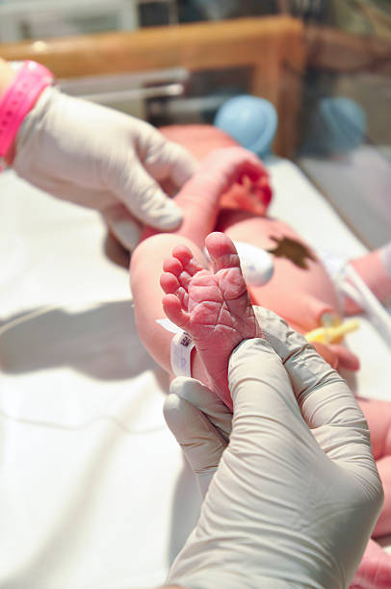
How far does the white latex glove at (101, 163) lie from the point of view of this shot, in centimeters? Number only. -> 59.1
